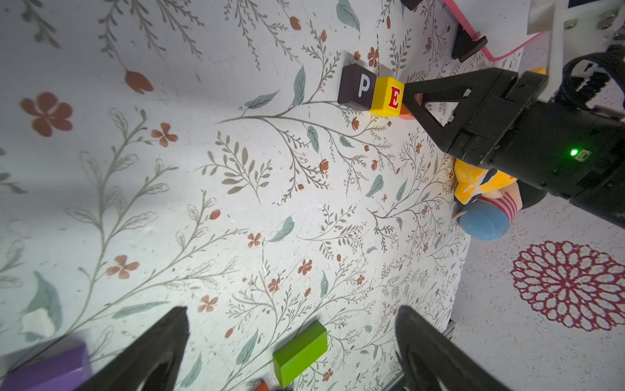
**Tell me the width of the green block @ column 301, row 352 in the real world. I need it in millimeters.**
35

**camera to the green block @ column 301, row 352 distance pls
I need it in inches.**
8.6

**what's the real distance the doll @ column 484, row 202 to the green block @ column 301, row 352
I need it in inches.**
15.8

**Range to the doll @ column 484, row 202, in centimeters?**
39.4

